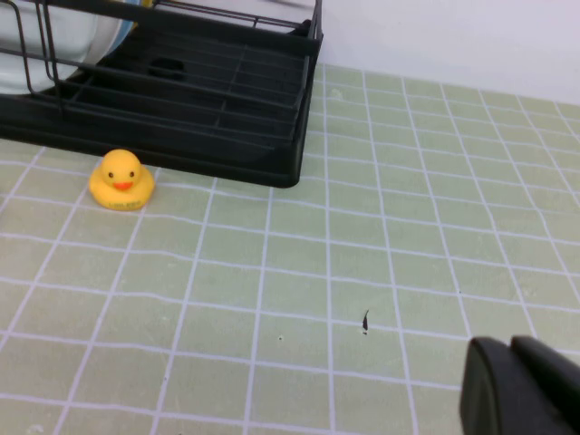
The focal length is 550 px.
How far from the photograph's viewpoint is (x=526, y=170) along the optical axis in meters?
0.581

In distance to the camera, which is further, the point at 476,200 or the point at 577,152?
the point at 577,152

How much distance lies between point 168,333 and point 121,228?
0.335ft

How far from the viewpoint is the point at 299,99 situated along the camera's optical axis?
0.459 metres

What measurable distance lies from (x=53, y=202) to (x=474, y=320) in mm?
326

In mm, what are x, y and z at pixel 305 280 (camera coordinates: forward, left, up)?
(405, -13, -38)

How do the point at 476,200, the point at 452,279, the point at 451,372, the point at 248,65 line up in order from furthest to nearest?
1. the point at 248,65
2. the point at 476,200
3. the point at 452,279
4. the point at 451,372

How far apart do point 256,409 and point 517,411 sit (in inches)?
9.97

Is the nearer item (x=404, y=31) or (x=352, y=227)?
(x=352, y=227)

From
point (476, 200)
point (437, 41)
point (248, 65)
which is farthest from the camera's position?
point (437, 41)

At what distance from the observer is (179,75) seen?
0.553 m

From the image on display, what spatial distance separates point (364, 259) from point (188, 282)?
0.458 feet

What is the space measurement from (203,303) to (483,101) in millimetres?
484

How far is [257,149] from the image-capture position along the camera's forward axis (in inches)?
18.65

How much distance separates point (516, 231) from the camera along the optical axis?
1.635 feet

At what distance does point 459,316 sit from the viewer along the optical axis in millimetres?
406

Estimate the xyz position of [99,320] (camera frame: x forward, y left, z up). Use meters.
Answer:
(0.346, 0.118, -0.057)

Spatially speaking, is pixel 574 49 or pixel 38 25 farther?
pixel 574 49

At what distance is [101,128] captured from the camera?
0.460 m

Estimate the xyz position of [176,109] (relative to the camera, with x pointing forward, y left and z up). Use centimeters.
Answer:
(49.8, 10.1, 10.9)

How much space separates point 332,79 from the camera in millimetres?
659

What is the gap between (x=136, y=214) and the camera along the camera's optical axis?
42.3 cm

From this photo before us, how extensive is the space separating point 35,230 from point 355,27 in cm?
45.5
